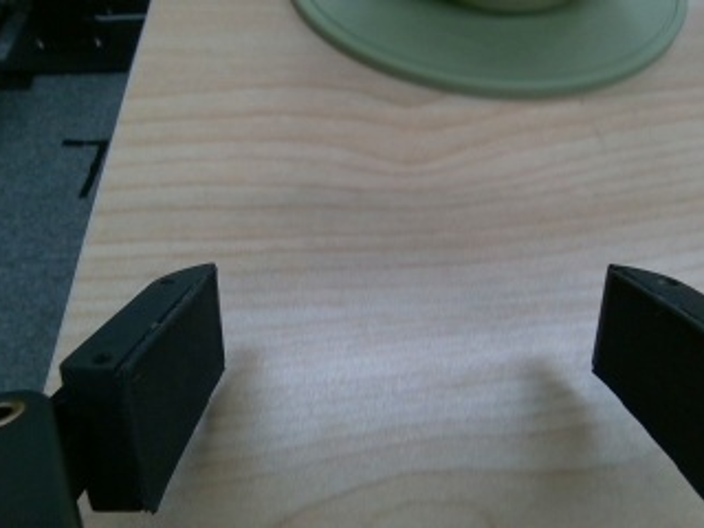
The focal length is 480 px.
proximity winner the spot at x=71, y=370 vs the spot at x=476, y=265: the spot at x=71, y=370
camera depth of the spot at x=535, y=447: 3.9 in
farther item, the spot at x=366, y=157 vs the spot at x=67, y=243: the spot at x=67, y=243
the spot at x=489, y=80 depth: 6.0 in
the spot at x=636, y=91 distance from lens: 6.2 in
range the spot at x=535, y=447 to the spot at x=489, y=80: 4.4 in
